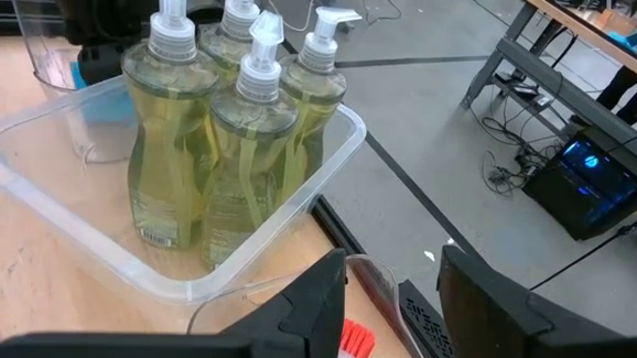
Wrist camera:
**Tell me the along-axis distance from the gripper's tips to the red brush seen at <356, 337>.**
17 cm

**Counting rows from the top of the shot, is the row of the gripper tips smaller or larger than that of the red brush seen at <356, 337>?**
smaller

